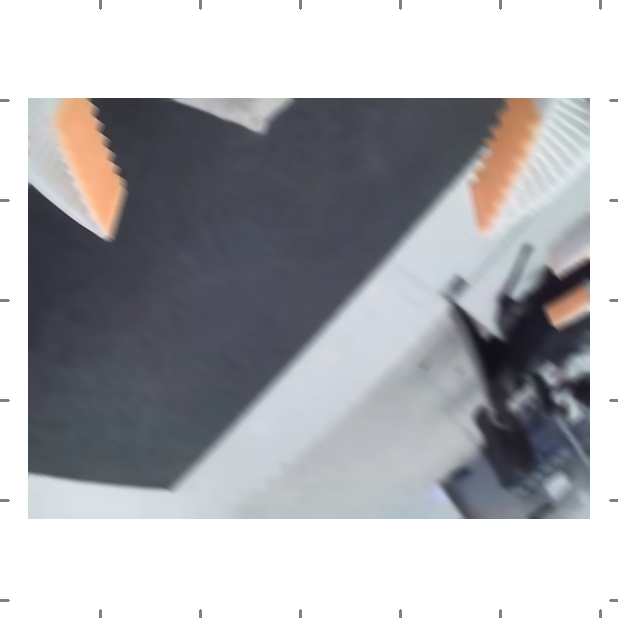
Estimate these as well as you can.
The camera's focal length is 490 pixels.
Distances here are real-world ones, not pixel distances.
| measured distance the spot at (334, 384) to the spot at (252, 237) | 36.5 centimetres |
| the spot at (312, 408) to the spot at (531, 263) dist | 47.1 centimetres |
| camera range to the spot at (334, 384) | 76.7 centimetres |
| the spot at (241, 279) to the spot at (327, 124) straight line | 18.7 centimetres |
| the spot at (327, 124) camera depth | 42.3 centimetres |
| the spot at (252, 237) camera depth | 47.8 centimetres |
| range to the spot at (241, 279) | 51.0 centimetres |
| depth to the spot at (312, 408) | 79.5 centimetres |
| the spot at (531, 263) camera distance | 78.9 centimetres |
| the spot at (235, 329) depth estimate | 56.1 centimetres |
